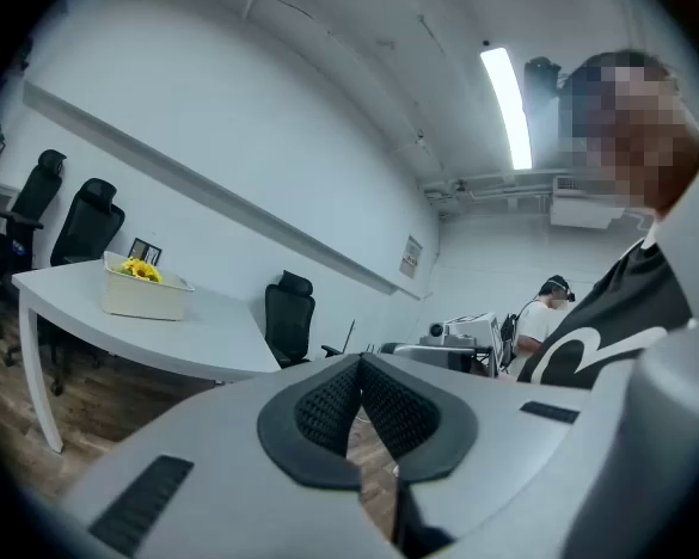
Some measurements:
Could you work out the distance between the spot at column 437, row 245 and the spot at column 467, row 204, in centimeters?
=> around 87.8 cm
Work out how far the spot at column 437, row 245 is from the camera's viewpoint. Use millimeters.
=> around 2928 mm
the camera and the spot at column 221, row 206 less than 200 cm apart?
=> yes
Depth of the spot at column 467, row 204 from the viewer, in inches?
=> around 99.6 in
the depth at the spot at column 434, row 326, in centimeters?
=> around 23.2 cm
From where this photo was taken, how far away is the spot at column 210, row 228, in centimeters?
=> around 112.4 cm
